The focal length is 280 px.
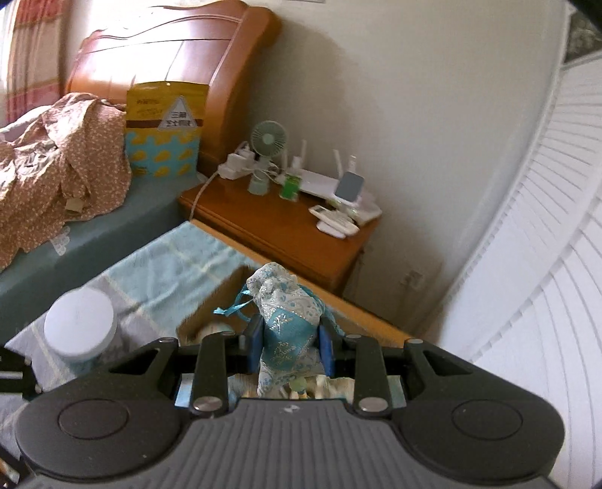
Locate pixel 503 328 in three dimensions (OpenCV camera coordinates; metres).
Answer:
(0.321, 0.106, 0.327)

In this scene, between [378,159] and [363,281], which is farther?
[363,281]

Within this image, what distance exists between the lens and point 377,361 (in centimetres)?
7.7

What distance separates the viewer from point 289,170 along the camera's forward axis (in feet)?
2.496

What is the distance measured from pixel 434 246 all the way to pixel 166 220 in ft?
2.755

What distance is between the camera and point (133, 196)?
2.306 ft

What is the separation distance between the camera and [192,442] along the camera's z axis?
4.2 centimetres

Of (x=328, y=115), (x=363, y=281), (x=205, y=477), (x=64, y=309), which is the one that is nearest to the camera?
(x=205, y=477)

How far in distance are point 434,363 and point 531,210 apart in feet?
2.011

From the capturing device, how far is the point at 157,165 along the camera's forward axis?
771mm

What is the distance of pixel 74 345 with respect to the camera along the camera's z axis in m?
0.221

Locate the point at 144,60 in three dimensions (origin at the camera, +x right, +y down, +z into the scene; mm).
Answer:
(-653, -874, 881)

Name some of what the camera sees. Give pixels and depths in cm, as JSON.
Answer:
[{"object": "blue-and-white patterned pouch", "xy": [286, 320], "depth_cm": 12.7}, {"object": "wooden nightstand", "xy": [278, 230], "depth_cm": 67.5}, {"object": "bed", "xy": [94, 237], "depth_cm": 56.3}]

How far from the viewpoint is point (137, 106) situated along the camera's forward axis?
0.633 m

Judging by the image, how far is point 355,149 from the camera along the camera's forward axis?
0.832 metres

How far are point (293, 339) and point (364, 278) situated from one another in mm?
962

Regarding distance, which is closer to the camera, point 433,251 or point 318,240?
point 318,240

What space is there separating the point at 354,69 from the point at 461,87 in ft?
1.072
